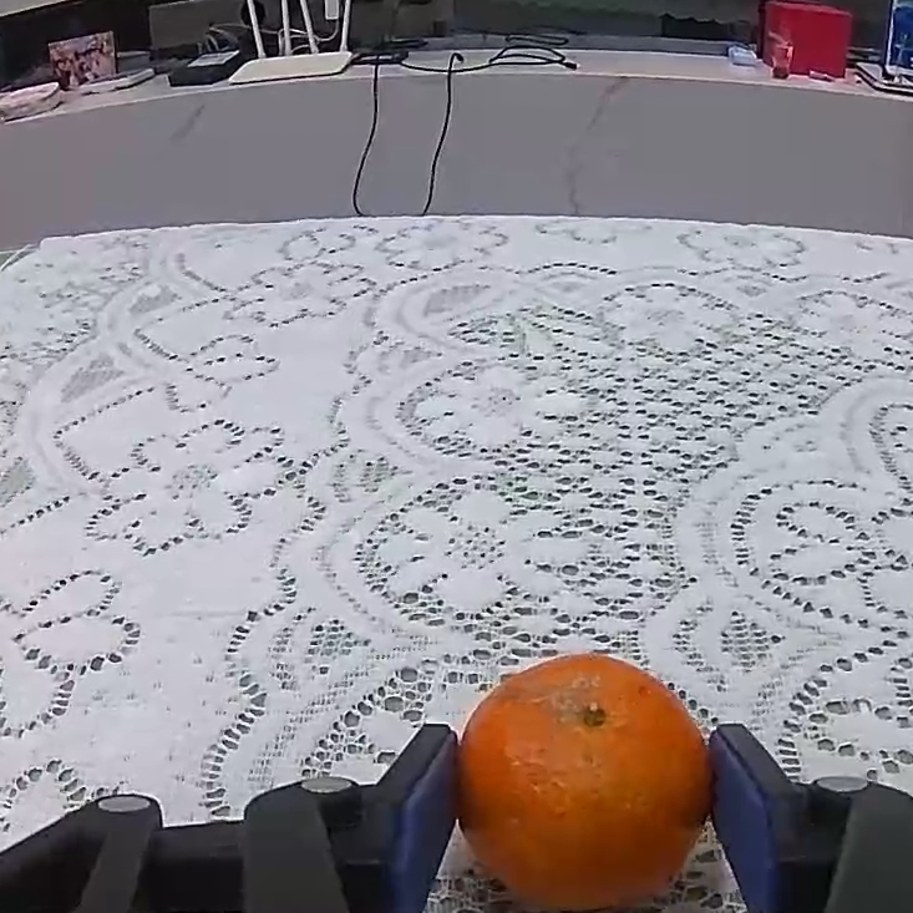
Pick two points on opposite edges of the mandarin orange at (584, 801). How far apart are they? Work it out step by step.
Real size ≈ 4.5 cm
Opposite edges: (584, 653), (584, 912)
Size in pixels = 912 - 653 = 259 px
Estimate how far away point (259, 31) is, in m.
1.43
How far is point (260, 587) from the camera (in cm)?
22.6
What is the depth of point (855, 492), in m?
0.27
